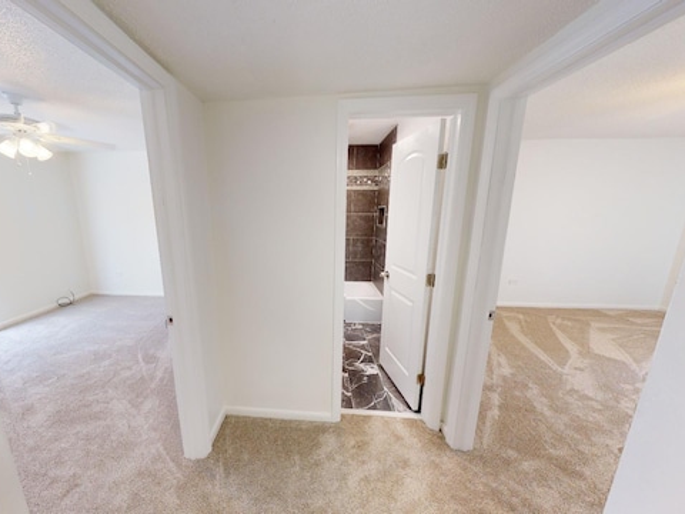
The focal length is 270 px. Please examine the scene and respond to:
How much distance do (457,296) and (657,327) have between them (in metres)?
3.72

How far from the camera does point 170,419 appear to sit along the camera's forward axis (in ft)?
5.70

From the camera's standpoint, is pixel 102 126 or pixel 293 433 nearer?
pixel 293 433

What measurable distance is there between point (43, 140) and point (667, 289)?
7.77 meters

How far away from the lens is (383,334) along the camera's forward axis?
8.30ft

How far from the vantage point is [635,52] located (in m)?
1.71

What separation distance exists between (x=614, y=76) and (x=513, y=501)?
8.26 ft

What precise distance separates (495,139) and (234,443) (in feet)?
7.41

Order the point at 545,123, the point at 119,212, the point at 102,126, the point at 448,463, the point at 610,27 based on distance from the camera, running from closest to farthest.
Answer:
the point at 610,27 → the point at 448,463 → the point at 102,126 → the point at 545,123 → the point at 119,212

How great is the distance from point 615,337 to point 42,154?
6.04 meters

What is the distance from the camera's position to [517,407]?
228 cm

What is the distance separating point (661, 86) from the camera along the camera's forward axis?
2.26 m

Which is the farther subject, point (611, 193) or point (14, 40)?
point (611, 193)

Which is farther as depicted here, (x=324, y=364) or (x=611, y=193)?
(x=611, y=193)

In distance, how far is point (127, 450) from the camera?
4.83 feet

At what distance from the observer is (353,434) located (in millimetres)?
1826

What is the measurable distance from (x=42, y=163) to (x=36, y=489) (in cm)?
398

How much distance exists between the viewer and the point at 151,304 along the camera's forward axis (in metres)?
3.66

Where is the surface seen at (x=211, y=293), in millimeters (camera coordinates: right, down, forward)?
(-856, 230, 1611)

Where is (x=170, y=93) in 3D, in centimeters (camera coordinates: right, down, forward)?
(-79, -74, 111)

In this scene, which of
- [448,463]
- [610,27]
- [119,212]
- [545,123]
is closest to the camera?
[610,27]

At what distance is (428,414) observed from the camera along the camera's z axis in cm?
194

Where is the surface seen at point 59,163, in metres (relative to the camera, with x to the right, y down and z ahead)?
(-4.14, -1.36, 3.29)
